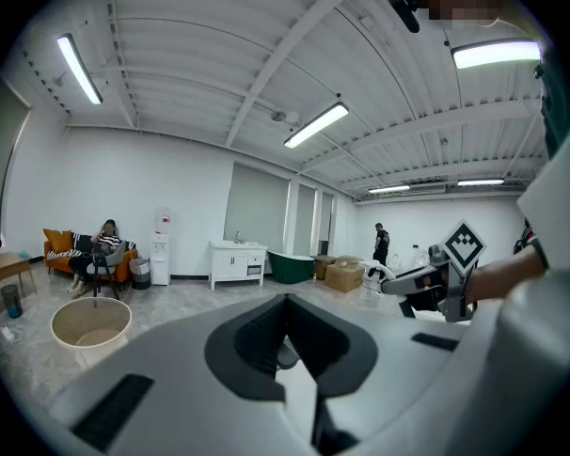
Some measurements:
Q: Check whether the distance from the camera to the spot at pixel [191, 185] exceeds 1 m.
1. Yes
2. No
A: 1. Yes
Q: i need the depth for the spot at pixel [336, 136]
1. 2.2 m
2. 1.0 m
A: 1. 2.2 m
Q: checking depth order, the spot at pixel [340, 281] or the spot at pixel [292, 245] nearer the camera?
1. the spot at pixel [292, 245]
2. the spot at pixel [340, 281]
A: 2. the spot at pixel [340, 281]
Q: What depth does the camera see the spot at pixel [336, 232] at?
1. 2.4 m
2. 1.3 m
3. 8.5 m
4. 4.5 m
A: 4. 4.5 m
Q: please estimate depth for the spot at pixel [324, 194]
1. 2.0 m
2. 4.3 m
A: 2. 4.3 m
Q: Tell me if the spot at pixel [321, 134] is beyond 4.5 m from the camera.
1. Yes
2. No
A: 2. No
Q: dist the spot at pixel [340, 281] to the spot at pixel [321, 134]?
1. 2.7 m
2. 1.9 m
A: 1. 2.7 m
